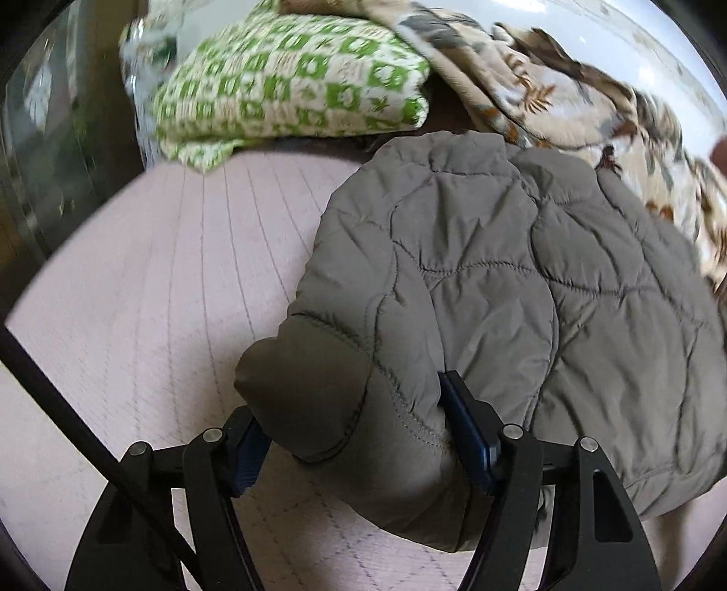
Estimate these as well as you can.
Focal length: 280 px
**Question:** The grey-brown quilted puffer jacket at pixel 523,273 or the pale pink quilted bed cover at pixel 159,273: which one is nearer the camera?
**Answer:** grey-brown quilted puffer jacket

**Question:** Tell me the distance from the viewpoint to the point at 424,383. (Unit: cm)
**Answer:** 9.2

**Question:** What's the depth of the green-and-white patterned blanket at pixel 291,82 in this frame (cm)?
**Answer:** 27.1

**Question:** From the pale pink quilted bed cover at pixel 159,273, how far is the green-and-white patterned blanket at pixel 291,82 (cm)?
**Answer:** 28.1

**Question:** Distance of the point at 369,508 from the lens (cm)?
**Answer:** 8.1

